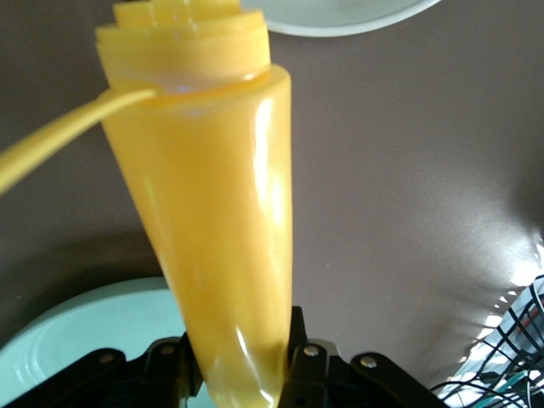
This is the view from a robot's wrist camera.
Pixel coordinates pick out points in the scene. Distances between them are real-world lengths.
The spot at (319, 189) and the spot at (81, 116) are 16 cm apart.
The distance between the lens and the yellow squeeze bottle @ (217, 213) is 7 cm.
From the lens, the spot at (319, 189) is about 21 cm away.
